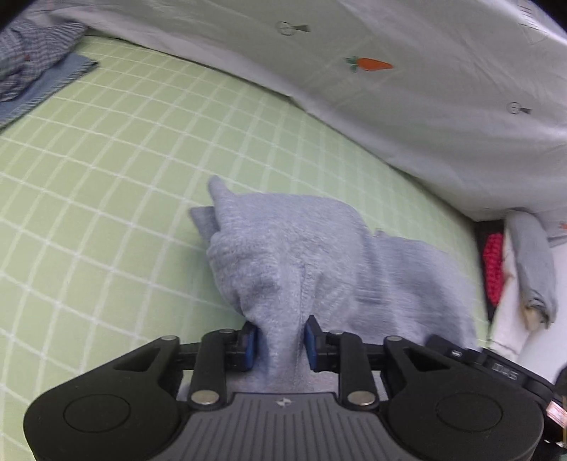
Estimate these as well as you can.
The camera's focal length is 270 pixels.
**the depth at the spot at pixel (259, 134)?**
329 mm

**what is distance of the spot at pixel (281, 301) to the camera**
127 mm

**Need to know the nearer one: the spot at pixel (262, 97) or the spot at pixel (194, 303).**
The spot at pixel (194, 303)

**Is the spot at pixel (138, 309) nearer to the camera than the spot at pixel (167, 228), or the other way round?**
The spot at pixel (138, 309)

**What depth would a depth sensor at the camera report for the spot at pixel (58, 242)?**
164 mm

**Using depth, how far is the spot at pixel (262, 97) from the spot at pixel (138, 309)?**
368 mm

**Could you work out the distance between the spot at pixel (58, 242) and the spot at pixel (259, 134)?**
276 mm

